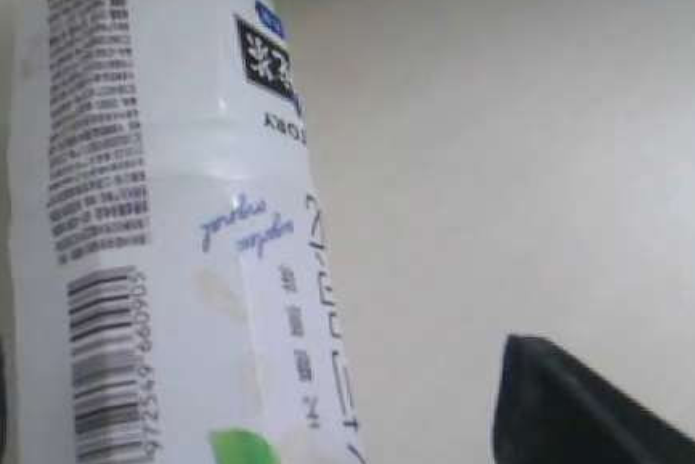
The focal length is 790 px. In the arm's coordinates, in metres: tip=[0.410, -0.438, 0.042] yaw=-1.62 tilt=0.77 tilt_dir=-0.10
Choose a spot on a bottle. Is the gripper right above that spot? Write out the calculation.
Bottle: at (193, 455)
Going straight down, the gripper lands at: (261, 392)
Gap right in the picture ≈ -0.011 m
Gap up in the picture ≈ -0.010 m
Picture right, in the arm's axes = (cos(yaw), sin(yaw)) = (cos(-1.62), sin(-1.62)) = (-0.049, -0.999)
Picture up, in the arm's axes = (-sin(yaw), cos(yaw)) = (0.999, -0.049)
Move = gap right · picture right + gap up · picture up = -0.011 · (-0.049, -0.999) + (-0.010) · (0.999, -0.049) = (-0.009, 0.011) m
Goal = tip + move = (0.410, -0.438) + (-0.009, 0.011) = (0.401, -0.427) m
Distance to move = √((-0.009)² + 0.011²) = 0.014 m
Lined up (within 0.02 m)? 0.014 < 0.02, so yes
